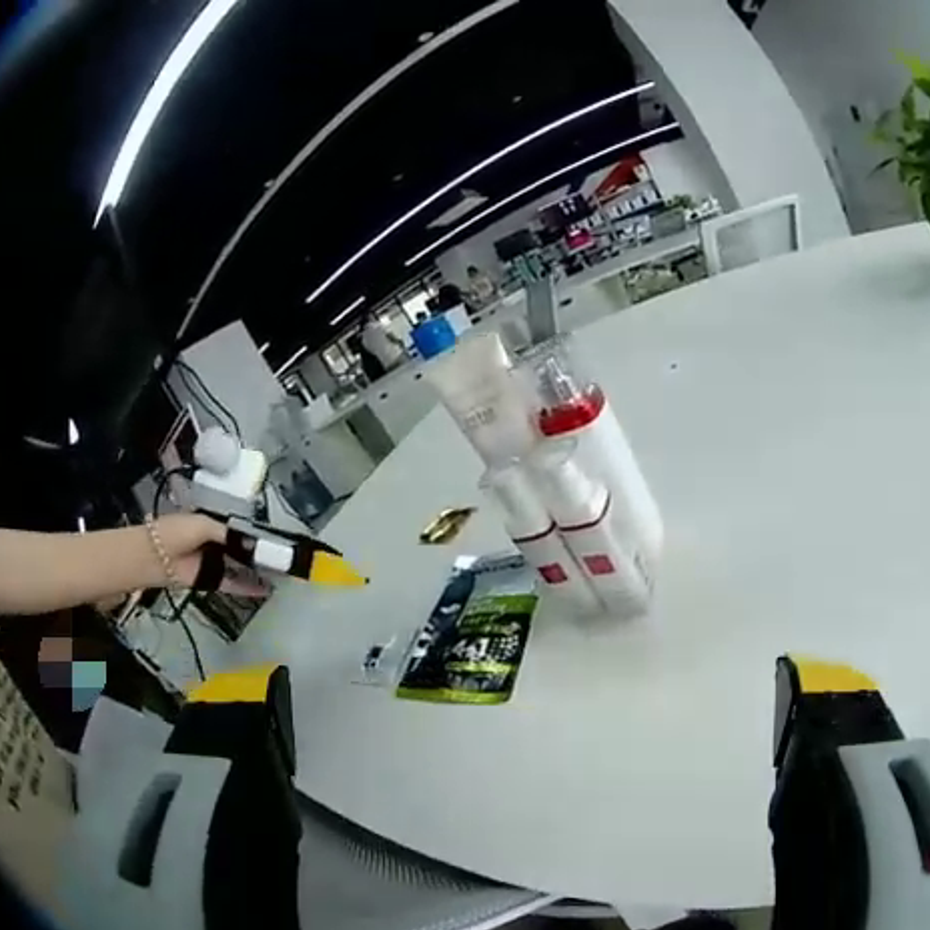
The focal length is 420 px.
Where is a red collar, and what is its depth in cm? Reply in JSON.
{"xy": [572, 415], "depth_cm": 23.7}
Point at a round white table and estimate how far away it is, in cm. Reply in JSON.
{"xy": [856, 461], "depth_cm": 24.3}
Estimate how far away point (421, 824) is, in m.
0.183
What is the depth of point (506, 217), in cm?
481.6
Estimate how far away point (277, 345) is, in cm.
486.9
